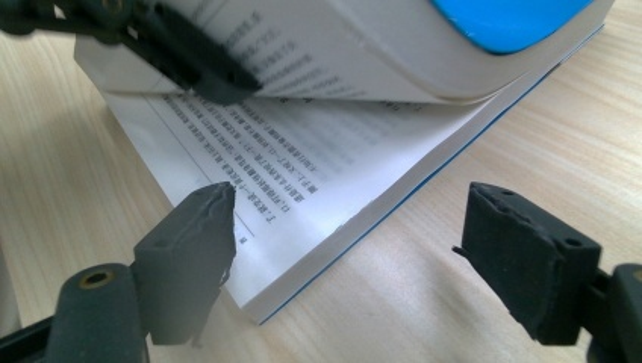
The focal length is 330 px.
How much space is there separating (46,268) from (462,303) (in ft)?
0.558

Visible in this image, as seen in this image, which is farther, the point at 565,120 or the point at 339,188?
the point at 565,120

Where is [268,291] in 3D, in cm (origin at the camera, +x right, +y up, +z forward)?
(-1.8, -3.7, 11.1)

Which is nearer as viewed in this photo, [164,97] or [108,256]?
[108,256]

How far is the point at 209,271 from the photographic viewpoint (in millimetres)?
81

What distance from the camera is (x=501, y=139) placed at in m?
0.152

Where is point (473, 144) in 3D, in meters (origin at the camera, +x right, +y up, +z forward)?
(0.071, 0.017, 0.152)

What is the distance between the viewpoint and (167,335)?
69 millimetres

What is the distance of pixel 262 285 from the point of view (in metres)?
0.110

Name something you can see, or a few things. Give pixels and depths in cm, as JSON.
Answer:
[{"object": "flat pages", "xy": [303, 227], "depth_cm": 12.1}]

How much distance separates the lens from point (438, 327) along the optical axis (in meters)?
0.112

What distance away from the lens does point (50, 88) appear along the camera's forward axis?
8.53 inches

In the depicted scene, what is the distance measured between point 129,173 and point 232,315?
0.312 feet

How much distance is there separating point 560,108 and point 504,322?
11.1 cm

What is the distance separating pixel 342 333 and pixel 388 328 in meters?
0.016

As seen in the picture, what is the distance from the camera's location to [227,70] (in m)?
0.134

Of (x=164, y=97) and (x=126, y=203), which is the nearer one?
(x=126, y=203)

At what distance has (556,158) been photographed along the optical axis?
143 mm
